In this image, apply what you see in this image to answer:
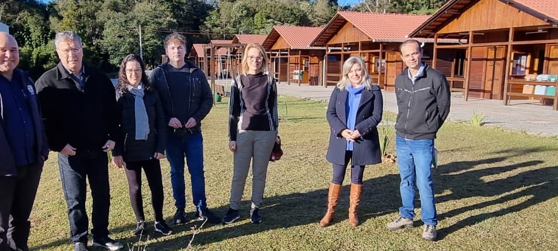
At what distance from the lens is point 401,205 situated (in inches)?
195

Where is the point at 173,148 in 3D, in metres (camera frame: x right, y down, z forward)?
(-0.90, 0.20, 4.03)

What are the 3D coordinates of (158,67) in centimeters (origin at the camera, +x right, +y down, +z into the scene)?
(-103, -49, 404)

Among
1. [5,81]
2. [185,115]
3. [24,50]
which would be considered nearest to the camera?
[5,81]

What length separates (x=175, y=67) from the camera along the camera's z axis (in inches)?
155

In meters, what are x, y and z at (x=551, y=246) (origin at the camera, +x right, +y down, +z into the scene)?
(2.11, 0.94, 3.88)

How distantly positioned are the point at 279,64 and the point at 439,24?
1648 cm

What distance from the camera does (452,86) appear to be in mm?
21274

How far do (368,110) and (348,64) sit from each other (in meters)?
0.42

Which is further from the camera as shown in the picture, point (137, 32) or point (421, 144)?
point (137, 32)

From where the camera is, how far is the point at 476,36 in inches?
741

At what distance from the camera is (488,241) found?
397 cm

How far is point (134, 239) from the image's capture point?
3.82 meters

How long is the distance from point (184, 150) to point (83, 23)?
1827 inches

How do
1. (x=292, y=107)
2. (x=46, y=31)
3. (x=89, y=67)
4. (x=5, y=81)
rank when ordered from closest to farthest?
(x=5, y=81) < (x=89, y=67) < (x=292, y=107) < (x=46, y=31)

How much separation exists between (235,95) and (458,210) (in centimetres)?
249

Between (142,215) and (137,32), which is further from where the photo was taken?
(137,32)

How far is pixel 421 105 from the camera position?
3930mm

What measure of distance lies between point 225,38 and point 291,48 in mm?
26442

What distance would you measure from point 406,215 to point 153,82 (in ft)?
7.94

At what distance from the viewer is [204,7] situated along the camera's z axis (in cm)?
6152

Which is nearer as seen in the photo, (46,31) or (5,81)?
(5,81)

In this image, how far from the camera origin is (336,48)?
90.5 ft
